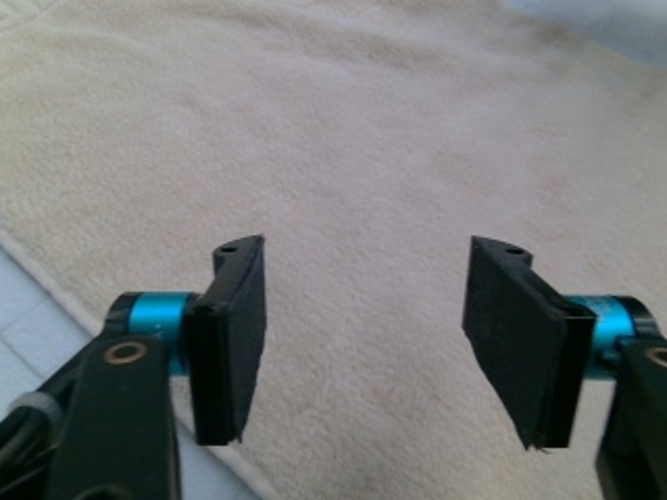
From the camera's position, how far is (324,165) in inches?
8.52

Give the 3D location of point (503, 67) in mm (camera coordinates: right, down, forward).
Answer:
(110, -119, 295)

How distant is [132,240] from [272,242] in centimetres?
5.5

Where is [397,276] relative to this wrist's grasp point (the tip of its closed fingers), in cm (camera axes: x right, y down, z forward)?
(1.9, 0.3, 7.1)

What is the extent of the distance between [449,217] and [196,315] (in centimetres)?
15.8

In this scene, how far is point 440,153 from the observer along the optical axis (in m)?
0.235

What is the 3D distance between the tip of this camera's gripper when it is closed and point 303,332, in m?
0.057

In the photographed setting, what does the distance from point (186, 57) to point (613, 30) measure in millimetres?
324

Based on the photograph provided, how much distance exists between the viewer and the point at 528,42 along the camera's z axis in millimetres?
321

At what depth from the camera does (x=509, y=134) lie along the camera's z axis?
0.831 ft

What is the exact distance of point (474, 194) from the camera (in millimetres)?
220

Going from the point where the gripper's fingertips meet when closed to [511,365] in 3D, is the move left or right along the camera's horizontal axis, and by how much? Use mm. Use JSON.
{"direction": "right", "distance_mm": 26}

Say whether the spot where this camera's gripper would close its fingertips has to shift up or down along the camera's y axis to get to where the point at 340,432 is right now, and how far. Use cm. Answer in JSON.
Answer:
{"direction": "down", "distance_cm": 5.1}

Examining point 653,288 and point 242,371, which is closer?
point 242,371

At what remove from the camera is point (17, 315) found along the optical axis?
0.151 meters

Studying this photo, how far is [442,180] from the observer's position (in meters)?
0.223

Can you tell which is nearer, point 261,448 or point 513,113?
point 261,448

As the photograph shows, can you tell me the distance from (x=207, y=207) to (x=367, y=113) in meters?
0.106

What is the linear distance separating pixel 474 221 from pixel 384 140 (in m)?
0.063

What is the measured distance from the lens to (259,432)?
14.1cm

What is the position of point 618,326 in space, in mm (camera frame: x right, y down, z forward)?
(48, 13, 77)

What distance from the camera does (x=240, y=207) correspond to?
0.194m

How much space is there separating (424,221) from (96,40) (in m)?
0.207

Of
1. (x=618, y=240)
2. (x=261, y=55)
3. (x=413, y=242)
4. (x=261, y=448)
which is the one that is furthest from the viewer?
(x=261, y=55)

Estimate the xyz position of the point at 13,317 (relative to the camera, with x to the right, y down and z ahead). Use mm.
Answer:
(-109, 23, 150)

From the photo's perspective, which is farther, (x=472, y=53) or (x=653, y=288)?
(x=472, y=53)

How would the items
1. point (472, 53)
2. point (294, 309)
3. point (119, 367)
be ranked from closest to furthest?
point (119, 367), point (294, 309), point (472, 53)
